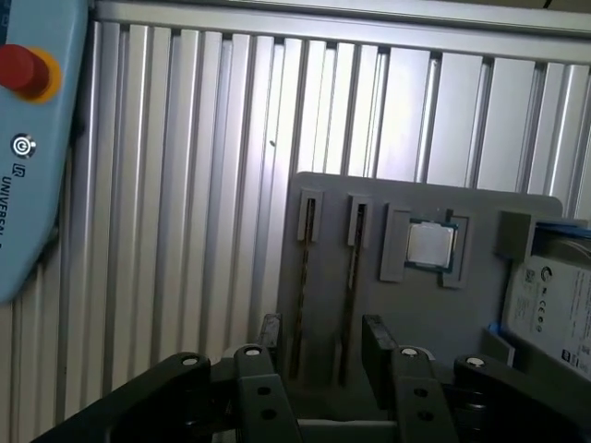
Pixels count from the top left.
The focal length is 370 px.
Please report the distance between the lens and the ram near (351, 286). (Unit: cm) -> The camera is 28.1 centimetres from the ram near (351, 286).
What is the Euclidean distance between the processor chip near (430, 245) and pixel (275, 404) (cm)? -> That's roughly 21.5 centimetres.
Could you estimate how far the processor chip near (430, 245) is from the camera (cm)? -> It's roughly 27.0 centimetres from the lens.
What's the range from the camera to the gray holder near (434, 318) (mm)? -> The camera is 284 millimetres from the gray holder near (434, 318).
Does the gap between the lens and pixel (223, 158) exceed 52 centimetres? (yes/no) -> no
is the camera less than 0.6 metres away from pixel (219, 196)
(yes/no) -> yes
